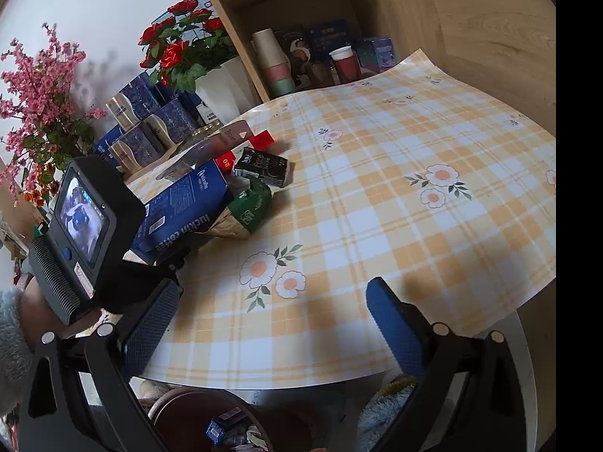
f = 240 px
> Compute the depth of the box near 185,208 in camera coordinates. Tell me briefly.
Roughly 0.265 metres.
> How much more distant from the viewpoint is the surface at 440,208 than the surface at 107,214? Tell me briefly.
Estimated 0.053 metres.
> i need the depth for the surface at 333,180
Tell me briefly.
Estimated at 0.263 metres.
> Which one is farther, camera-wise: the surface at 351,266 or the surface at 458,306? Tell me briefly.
That's the surface at 351,266.
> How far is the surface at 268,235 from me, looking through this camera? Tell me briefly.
Close to 0.243 metres.
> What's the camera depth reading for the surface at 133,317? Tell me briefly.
About 0.076 metres.
